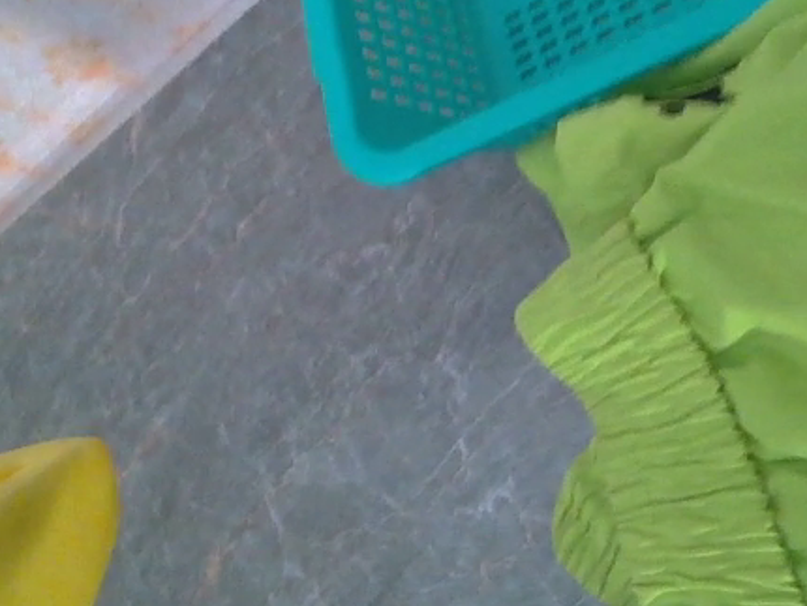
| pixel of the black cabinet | black cabinet not visible |
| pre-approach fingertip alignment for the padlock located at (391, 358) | not in view |
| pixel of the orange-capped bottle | not found |
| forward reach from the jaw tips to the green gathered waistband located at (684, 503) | 7cm |
